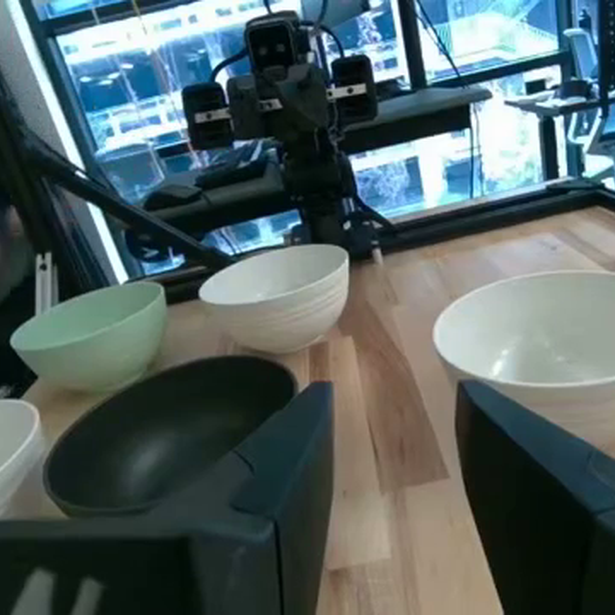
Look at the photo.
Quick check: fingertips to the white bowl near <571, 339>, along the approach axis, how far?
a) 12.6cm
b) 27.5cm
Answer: b
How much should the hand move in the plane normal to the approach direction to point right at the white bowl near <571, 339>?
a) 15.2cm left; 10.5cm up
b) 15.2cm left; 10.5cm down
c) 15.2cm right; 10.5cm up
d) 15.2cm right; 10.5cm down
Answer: d
